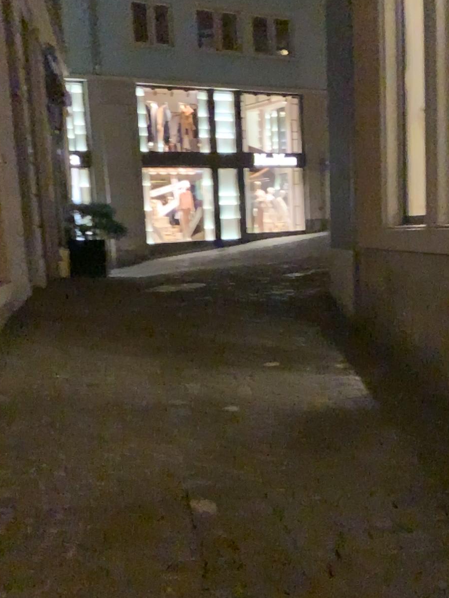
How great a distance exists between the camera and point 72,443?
384 centimetres

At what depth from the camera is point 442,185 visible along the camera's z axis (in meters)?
4.45

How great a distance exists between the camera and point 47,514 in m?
3.09

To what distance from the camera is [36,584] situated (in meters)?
2.58

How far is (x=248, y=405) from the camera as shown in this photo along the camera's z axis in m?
4.32

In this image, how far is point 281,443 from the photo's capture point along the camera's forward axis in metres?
3.75

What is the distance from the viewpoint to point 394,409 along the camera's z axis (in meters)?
4.08

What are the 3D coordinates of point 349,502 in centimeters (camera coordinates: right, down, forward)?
(49, 80, 307)

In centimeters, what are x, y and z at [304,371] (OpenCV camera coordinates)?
(50, 45, 487)

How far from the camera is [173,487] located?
331 cm

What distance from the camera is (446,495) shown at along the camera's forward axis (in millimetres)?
3052
